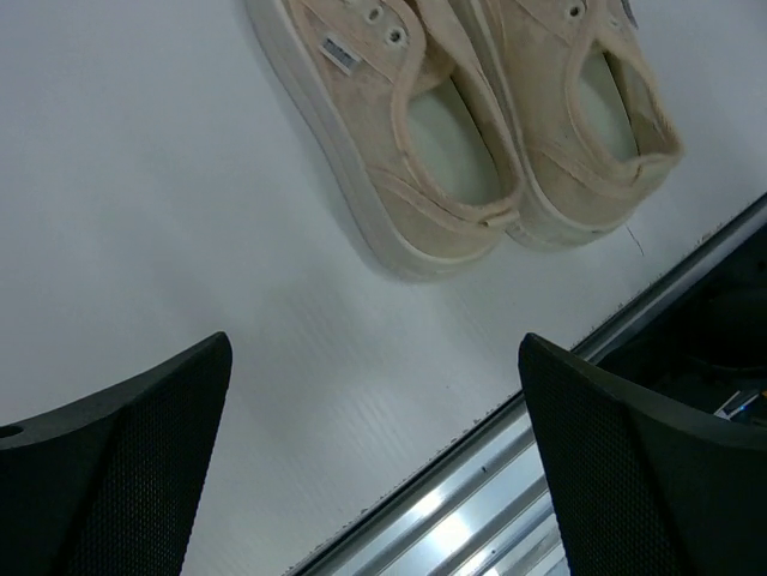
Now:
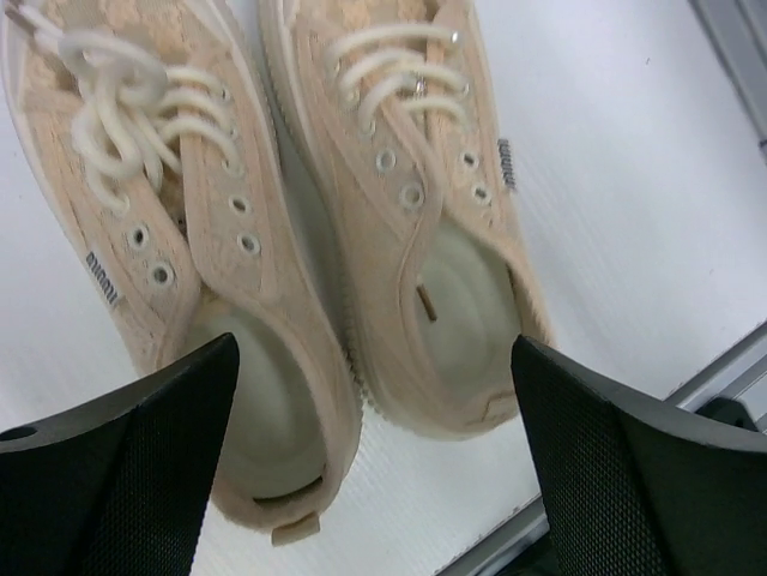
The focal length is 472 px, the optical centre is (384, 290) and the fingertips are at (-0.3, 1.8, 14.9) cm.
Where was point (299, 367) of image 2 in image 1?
[493, 124]
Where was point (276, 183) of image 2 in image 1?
out of view
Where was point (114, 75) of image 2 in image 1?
out of view
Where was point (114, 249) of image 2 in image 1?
[352, 27]
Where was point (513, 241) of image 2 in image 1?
[639, 57]
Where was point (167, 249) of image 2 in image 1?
[400, 17]
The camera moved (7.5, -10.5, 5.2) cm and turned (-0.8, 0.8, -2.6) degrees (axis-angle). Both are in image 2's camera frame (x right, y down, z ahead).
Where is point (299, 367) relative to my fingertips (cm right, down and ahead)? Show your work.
Same point in image 1: (493, 124)
Lens distortion: small
With the camera's turn undone = (493, 124) rotated by (0.8, -0.8, 2.6) degrees = (494, 122)
Parallax in y = 122 - 367 = -245 px
Pixels from centre = 122 - 290 = -168 px
Depth = (focal length * move down - pixels from centre * move ahead) / parallax = (472 * (-10.5) - (-168) * 5.2) / (-245) = (-4956 - (-873.6)) / (-245) = -4082.4 / (-245) = 16.7 cm
Right of the camera = (x - centre x) * depth / focal length = (299 - 384) * 16.7 / 472 = -3.0 cm
Down from the camera = (y - centre y) * depth / focal length = (367 - 290) * 16.7 / 472 = 2.7 cm
From the fingertips = (right, down, depth) - fingertips = (-3.0, 2.7, 16.7) - (-0.3, 1.8, 14.9) = (-2.7, 0.9, 1.8) cm
Is that point where the fingertips would close? no
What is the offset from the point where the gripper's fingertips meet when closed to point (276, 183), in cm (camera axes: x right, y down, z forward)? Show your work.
Same point in image 1: out of view, so can't triangulate
Depth by eye: about 17.5 cm
Right of the camera = (x - centre x) * depth / focal length = (276 - 384) * 17.5 / 472 = -4.0 cm
Down from the camera = (y - centre y) * depth / focal length = (183 - 290) * 17.5 / 472 = -4.0 cm
From the fingertips = (right, down, depth) - fingertips = (-4.0, -4.0, 17.5) - (-0.3, 1.8, 14.9) = (-3.7, -5.8, 2.6) cm
Is that point where the fingertips would close? no
